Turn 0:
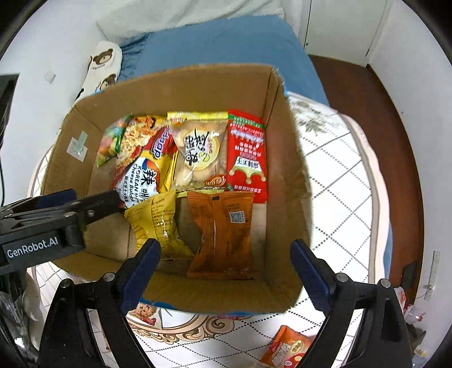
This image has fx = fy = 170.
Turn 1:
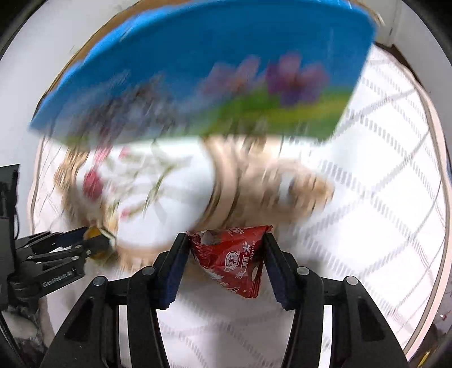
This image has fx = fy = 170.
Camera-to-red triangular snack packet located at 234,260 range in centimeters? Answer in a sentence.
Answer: The red triangular snack packet located at 234,260 is at a depth of 10.2 cm.
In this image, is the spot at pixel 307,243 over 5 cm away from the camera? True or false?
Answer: true
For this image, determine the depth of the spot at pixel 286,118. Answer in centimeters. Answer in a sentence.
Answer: From where the picture was taken, the spot at pixel 286,118 is about 10.5 cm away.
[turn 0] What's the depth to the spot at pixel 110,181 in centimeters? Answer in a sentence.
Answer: Seen from the camera, the spot at pixel 110,181 lies at a depth of 25.1 cm.
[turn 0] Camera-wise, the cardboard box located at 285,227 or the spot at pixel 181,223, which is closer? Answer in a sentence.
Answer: When the cardboard box located at 285,227 and the spot at pixel 181,223 are compared by distance to the camera, the closer is the cardboard box located at 285,227.
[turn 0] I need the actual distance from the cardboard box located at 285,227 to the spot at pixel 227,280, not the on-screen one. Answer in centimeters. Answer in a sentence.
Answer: As the crow flies, the cardboard box located at 285,227 to the spot at pixel 227,280 is 9.6 cm.
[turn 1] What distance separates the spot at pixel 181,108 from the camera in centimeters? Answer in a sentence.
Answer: The spot at pixel 181,108 appears at a camera distance of 10.7 cm.
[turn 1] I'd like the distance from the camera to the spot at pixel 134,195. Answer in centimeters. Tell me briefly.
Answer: The spot at pixel 134,195 sits 15.7 cm from the camera.
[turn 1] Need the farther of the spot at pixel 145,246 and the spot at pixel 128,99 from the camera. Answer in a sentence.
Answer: Between the spot at pixel 128,99 and the spot at pixel 145,246, the one that lies farther from the camera is the spot at pixel 145,246.
